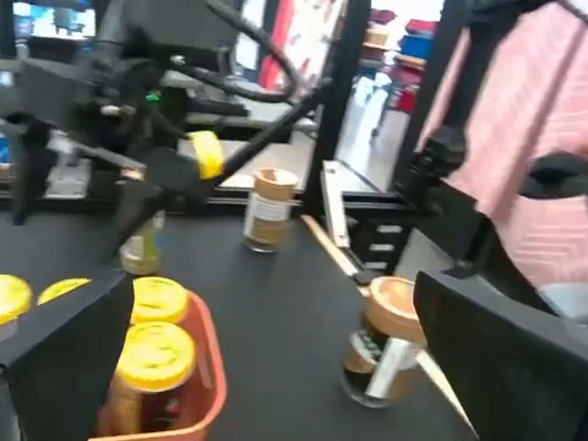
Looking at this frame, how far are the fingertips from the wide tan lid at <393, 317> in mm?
The distance separating the wide tan lid at <393, 317> from the fingertips is 251 millimeters.
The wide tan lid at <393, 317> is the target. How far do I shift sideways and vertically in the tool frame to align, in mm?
The sideways and vertical offset from the gripper's axis to the wide tan lid at <393, 317> is 117 millimeters to the right and 127 millimeters down.
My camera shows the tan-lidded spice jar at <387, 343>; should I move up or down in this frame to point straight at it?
In the gripper's camera frame, the direction toward the tan-lidded spice jar at <387, 343> is down.
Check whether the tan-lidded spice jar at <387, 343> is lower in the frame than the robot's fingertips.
Yes.
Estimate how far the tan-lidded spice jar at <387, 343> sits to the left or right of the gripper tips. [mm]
Lining my fingers up with the tan-lidded spice jar at <387, 343> takes a sideways move of 116 millimeters to the right.
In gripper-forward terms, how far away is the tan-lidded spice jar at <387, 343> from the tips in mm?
Along the tool axis, the tan-lidded spice jar at <387, 343> sits beyond the tool tip by 184 millimeters.
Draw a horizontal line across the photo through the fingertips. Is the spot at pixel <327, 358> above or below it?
The spot at pixel <327, 358> appears below the fingertips in the photo.
